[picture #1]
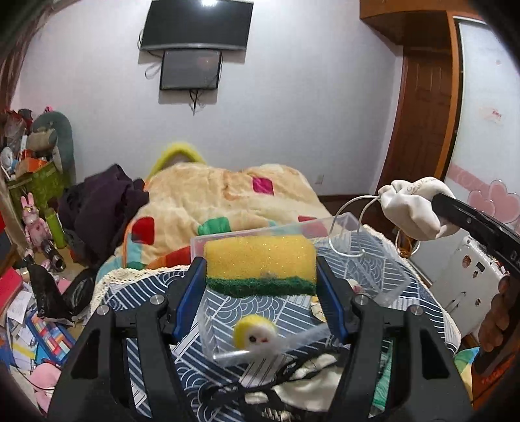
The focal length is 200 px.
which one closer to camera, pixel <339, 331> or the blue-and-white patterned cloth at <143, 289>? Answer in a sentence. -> Pixel <339, 331> is closer to the camera.
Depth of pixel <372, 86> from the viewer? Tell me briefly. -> Close to 151.1 cm.
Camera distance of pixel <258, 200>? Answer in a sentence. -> The camera is 67.3 cm from pixel <258, 200>.
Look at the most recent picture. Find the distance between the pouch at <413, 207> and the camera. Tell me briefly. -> Approximately 12.2 cm.
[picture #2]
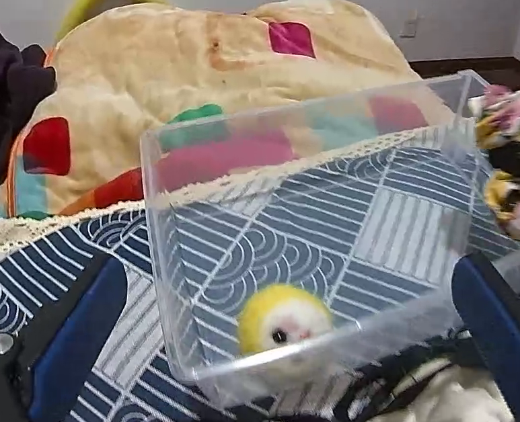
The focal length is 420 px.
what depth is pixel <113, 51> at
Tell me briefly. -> Roughly 63.6 cm from the viewpoint.
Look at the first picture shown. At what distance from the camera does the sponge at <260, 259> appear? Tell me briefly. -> 10.3 cm, roughly.
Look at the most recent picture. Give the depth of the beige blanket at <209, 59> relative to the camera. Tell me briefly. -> Around 64.7 cm.
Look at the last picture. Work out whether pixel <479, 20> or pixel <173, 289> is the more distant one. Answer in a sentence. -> Pixel <479, 20> is farther.
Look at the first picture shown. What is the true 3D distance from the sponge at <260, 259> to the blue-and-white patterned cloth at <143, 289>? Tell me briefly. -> Roughly 25.0 cm in a straight line.
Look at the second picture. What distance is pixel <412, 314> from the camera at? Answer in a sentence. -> It's 16.6 cm away.
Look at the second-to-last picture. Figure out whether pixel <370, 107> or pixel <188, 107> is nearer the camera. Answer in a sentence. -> The nearer one is pixel <188, 107>.
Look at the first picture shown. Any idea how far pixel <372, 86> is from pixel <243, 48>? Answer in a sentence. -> That's roughly 136.1 cm.
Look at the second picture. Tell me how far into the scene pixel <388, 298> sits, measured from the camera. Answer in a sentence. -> I'd estimate 24.4 cm.
